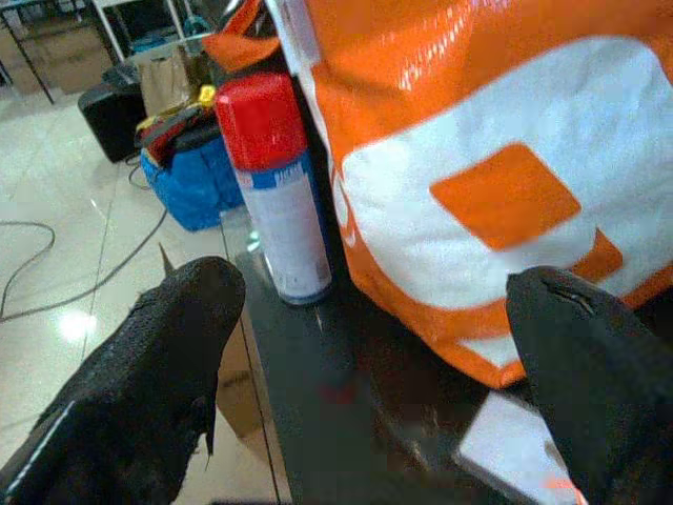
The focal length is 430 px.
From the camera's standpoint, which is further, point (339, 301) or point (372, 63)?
point (339, 301)

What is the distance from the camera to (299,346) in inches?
15.06

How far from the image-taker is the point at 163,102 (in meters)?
1.416

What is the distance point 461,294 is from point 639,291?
137 mm

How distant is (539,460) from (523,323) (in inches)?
8.86

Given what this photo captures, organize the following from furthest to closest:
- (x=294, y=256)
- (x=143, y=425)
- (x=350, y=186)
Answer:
(x=294, y=256), (x=350, y=186), (x=143, y=425)

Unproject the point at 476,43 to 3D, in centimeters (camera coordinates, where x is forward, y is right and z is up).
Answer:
(18.7, 6.1, 9.3)

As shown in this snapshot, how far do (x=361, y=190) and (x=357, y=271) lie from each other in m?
0.084

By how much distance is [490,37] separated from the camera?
7.34 inches

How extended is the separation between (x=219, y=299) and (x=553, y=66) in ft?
0.624

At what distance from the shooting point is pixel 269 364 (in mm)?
375

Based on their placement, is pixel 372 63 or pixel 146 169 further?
pixel 146 169

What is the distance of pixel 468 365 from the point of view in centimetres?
30.0

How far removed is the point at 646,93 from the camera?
21.1cm

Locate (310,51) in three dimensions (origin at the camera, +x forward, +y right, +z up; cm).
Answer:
(22.3, -1.5, 10.7)

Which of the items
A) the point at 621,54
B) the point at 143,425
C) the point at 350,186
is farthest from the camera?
the point at 350,186

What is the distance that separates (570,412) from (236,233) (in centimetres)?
47.4

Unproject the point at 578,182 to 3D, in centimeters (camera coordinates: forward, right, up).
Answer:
(22.6, 12.8, 3.8)

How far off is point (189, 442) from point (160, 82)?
1605mm

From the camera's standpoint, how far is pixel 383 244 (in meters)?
0.266

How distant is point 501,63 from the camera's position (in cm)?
19.2

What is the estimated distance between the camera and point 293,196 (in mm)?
330

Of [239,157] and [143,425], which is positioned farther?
[239,157]
